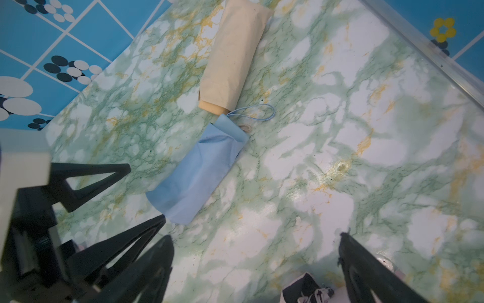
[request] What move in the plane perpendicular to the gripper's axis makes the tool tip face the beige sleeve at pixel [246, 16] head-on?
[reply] Left by 1.4 cm, then up by 15.2 cm
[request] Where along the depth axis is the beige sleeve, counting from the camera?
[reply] 31.5 cm
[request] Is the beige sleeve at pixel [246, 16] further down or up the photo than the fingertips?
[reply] Up
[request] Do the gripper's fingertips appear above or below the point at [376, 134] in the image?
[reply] Below
